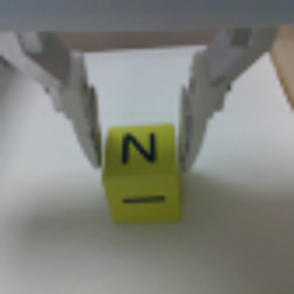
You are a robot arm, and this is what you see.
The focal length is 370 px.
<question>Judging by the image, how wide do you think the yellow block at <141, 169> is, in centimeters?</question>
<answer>3.2 centimeters</answer>
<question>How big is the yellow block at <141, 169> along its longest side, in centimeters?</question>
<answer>4.7 centimeters</answer>
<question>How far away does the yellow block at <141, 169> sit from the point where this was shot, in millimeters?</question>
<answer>162 millimeters</answer>
